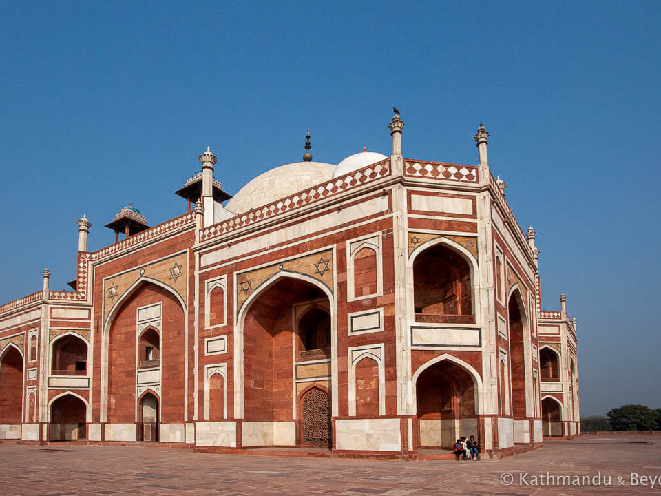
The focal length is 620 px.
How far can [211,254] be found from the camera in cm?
1890

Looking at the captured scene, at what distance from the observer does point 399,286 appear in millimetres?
13730

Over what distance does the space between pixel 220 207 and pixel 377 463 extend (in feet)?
38.9

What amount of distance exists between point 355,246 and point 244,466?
5552 mm

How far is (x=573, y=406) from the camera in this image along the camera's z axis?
102ft

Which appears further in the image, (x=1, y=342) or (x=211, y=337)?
(x=1, y=342)

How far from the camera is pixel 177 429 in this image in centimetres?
1970

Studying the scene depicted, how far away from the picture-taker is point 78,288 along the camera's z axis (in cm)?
2493

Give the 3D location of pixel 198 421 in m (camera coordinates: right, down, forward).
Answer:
(-3.82, 5.04, 17.89)

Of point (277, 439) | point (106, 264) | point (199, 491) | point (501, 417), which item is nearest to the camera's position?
point (199, 491)

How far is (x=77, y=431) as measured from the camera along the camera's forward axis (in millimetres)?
25239

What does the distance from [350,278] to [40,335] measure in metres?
15.7

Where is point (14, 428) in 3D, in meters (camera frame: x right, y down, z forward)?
(-13.90, 7.93, 27.02)

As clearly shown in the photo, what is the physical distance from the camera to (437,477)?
9.69 meters

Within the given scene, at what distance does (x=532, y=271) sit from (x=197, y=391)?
11940 millimetres

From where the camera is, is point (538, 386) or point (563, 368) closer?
point (538, 386)

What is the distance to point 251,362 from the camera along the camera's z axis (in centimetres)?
1749

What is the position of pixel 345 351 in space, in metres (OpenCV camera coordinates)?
(0.34, 2.42, 14.48)

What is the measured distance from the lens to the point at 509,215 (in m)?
17.4

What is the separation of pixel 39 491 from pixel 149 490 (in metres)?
1.55

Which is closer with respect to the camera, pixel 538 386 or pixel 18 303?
pixel 538 386

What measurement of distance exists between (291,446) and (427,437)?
3986mm

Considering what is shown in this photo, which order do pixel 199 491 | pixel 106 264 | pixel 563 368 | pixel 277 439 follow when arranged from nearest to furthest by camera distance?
pixel 199 491, pixel 277 439, pixel 106 264, pixel 563 368
